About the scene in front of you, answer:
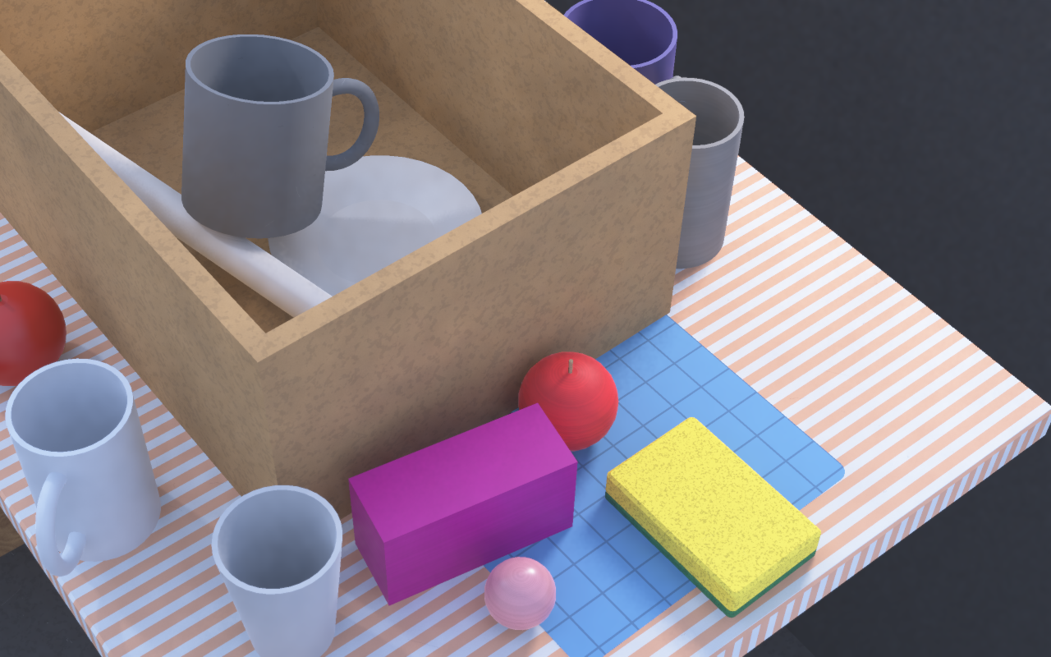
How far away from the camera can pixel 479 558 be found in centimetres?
90.6

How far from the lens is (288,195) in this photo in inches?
38.78

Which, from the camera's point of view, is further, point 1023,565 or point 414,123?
point 1023,565

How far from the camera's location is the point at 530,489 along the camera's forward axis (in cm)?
88.0

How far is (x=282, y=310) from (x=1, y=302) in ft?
0.577

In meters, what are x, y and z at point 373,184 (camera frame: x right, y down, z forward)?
(-0.106, -0.100, 1.102)

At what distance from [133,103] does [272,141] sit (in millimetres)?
245

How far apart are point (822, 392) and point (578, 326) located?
16.3cm

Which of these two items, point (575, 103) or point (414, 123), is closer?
point (575, 103)

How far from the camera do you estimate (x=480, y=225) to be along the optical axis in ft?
2.808

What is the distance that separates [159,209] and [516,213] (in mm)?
275

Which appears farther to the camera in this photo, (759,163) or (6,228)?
(759,163)

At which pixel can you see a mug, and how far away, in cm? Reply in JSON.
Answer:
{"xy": [89, 480], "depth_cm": 85.4}

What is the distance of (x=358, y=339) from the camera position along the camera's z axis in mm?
833

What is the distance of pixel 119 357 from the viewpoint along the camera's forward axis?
3.315 feet

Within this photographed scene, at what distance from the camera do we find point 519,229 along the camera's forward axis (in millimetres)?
870

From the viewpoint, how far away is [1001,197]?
4.300ft

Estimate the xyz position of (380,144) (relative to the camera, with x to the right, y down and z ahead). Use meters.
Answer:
(-0.104, -0.132, 1.143)
